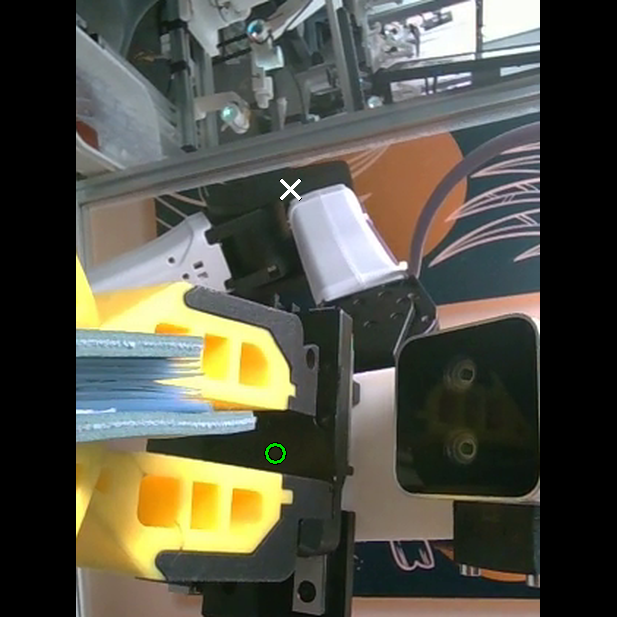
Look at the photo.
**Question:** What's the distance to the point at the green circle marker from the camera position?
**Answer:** I'd say 170 mm.

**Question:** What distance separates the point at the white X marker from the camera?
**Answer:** About 485 mm from the camera.

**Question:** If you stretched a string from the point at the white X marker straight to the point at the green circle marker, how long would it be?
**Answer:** ~345 mm

